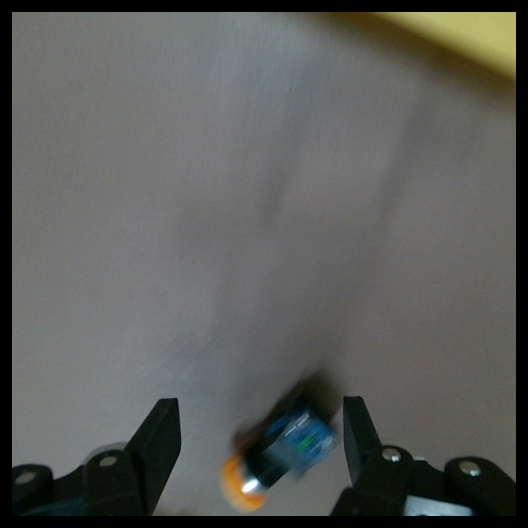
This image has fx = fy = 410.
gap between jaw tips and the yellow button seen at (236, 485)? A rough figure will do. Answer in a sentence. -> I'd put it at 136 mm.
